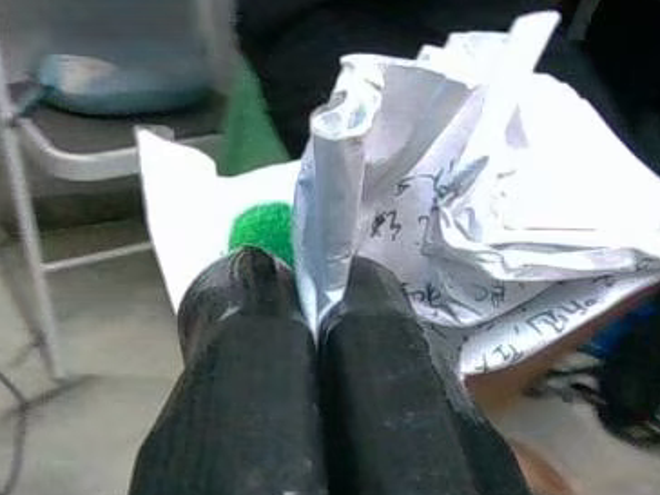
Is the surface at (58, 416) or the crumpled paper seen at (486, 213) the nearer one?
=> the crumpled paper seen at (486, 213)
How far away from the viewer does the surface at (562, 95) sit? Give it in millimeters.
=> 121 millimeters
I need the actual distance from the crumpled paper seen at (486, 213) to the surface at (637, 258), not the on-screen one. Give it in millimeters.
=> 22 millimeters
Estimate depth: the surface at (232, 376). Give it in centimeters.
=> 6.4 centimeters
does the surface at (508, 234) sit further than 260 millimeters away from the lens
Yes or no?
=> no
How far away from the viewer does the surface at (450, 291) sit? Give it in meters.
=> 0.114 meters
